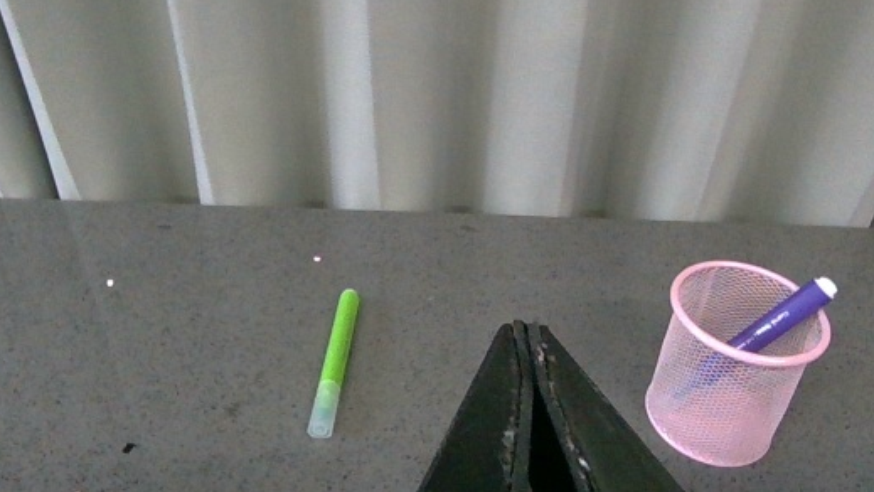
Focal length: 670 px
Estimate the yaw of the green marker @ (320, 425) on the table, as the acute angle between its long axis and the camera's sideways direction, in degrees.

87

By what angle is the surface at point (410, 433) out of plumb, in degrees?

90

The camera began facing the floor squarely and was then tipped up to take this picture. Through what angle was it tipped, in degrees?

56

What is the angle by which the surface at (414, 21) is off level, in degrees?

86

